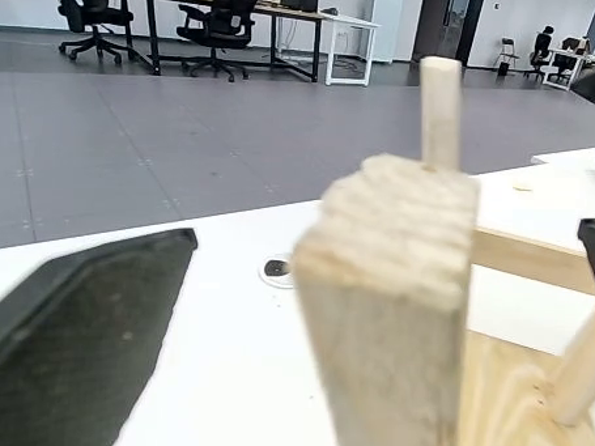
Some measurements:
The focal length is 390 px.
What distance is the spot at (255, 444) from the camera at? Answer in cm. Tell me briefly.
The distance between the lens and the spot at (255, 444) is 27.9 cm.
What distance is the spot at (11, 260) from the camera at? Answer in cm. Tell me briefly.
The distance between the lens and the spot at (11, 260) is 41.8 cm.
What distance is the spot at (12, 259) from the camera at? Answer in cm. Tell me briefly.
The distance between the lens and the spot at (12, 259) is 42.0 cm.
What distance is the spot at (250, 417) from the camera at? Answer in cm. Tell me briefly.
The distance between the lens and the spot at (250, 417) is 29.6 cm.
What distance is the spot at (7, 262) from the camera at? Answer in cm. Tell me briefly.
The distance between the lens and the spot at (7, 262) is 41.6 cm.
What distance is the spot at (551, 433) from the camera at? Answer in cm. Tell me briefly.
The distance between the lens and the spot at (551, 433) is 25.6 cm.
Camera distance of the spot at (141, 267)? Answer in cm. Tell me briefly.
The z-distance from the camera to the spot at (141, 267) is 8.2 cm.
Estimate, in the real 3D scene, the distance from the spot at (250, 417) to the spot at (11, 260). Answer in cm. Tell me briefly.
Measured in 3D, the distance from the spot at (250, 417) to the spot at (11, 260) is 27.7 cm.
